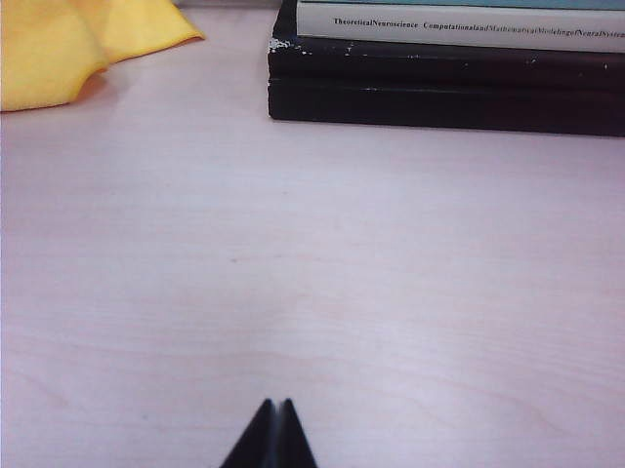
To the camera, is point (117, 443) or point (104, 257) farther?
point (104, 257)

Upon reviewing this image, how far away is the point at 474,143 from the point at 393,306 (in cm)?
16.3

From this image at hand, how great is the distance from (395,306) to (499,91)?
0.19 metres

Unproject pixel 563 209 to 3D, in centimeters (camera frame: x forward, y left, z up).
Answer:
(27.3, -15.0, 1.4)

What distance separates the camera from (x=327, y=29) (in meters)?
0.32

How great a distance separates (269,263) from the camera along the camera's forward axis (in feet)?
0.78

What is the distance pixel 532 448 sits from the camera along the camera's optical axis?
17.3 cm

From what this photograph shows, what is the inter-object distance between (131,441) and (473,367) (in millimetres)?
144

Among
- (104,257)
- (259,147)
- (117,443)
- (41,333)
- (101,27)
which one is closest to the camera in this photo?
(117,443)

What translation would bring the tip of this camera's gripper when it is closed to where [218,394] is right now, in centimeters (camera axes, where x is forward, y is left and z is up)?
(9.0, 3.3, -3.0)

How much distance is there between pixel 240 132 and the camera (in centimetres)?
32.6

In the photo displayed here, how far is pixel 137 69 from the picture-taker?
1.282 feet

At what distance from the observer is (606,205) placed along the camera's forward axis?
277mm

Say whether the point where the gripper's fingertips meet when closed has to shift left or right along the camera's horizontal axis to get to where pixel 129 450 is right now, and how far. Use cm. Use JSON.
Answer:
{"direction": "left", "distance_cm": 6.3}

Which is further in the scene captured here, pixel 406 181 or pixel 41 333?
pixel 406 181

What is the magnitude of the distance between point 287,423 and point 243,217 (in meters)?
0.12

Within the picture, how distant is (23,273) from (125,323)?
6.7cm

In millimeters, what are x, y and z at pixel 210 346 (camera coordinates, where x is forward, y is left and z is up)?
(202, 49, -52)

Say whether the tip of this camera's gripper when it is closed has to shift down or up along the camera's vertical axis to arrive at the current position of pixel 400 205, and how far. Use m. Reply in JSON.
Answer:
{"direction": "up", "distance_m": 0.054}

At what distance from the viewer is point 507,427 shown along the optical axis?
178 millimetres

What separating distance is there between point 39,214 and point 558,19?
1.188 feet

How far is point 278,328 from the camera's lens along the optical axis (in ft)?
0.69

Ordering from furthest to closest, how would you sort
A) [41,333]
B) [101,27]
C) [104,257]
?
[101,27] → [104,257] → [41,333]

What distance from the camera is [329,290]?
0.23m

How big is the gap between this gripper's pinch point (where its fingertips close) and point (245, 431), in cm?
9.0

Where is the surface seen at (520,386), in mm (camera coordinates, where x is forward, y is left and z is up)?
(191, -86, -66)

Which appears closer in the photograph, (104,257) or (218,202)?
(104,257)
